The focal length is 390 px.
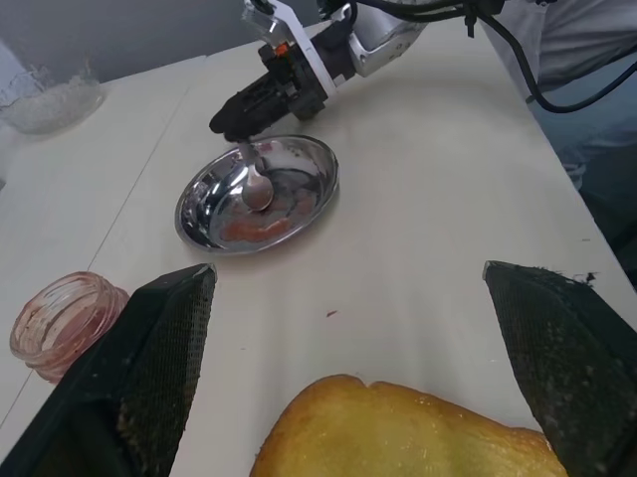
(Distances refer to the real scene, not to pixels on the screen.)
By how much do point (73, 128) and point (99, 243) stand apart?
33.0cm

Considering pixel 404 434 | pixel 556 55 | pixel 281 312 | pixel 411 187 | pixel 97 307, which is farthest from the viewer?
pixel 556 55

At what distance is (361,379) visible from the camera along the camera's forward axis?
210 millimetres

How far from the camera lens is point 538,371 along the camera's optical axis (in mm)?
78

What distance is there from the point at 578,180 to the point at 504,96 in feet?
1.47

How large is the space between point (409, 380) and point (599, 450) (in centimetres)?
14.5

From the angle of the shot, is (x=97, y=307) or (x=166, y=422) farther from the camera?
(x=97, y=307)

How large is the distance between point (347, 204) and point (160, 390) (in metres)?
0.25

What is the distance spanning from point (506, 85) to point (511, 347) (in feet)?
1.09

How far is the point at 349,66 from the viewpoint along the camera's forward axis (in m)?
0.34

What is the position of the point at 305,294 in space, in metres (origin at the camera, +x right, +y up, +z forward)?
(-0.009, -0.035, 0.259)

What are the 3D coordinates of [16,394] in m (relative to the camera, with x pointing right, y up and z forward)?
(-0.211, -0.107, 0.271)

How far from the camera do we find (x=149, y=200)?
39.0cm

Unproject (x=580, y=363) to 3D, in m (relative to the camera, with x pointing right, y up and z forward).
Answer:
(0.045, -0.021, 0.066)

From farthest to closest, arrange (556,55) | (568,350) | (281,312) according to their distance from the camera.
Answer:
(556,55) > (281,312) > (568,350)

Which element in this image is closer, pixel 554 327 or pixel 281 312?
pixel 554 327

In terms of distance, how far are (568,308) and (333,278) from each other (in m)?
0.20

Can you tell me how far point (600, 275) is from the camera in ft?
0.69

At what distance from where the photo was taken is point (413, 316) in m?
0.23

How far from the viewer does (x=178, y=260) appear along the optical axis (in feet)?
1.04

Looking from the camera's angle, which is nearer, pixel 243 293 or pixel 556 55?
pixel 243 293

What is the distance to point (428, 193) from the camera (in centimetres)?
28.8

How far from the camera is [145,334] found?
0.210ft
